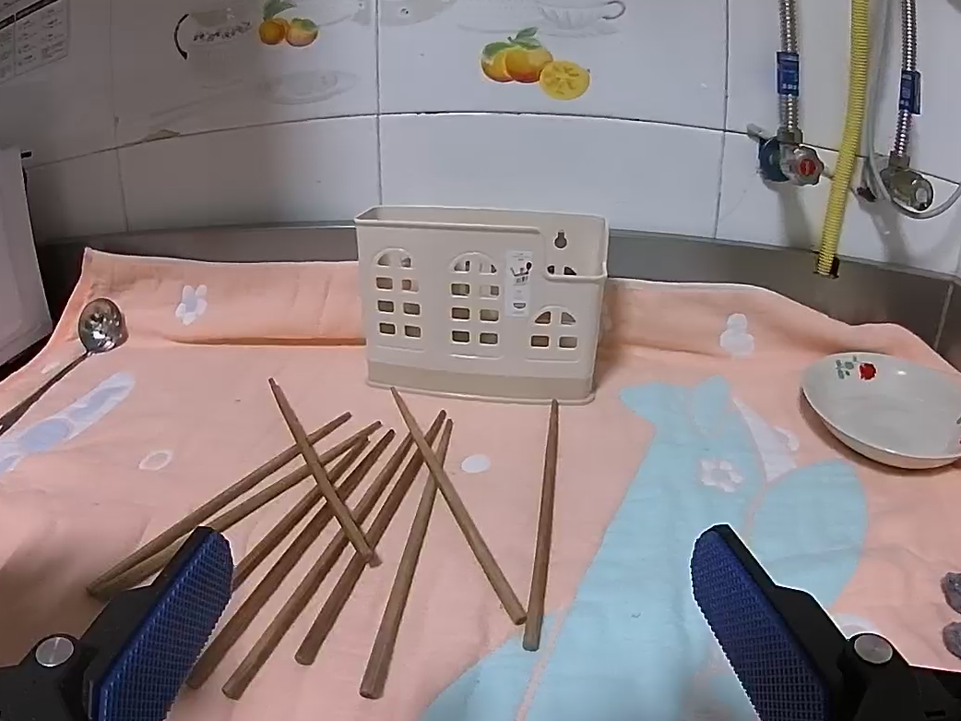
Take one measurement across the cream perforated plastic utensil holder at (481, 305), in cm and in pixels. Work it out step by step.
True size ≈ 18.8 cm
Edges: (363, 297), (600, 310)
Size in the image = √((600 − 363)² + (310 − 297)²) = 237 px
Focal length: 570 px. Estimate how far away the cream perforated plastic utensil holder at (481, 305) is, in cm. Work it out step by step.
Distance from the camera = focal length × true size ÷ size in the image = 570 × 18.8 ÷ 237 = 45.2 cm
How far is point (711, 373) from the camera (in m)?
0.50
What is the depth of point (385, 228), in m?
0.42
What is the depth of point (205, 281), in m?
0.57
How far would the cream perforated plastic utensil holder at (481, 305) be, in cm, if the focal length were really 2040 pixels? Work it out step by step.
Distance from the camera = focal length × true size ÷ size in the image = 2040 × 18.8 ÷ 237 = 161.8 cm
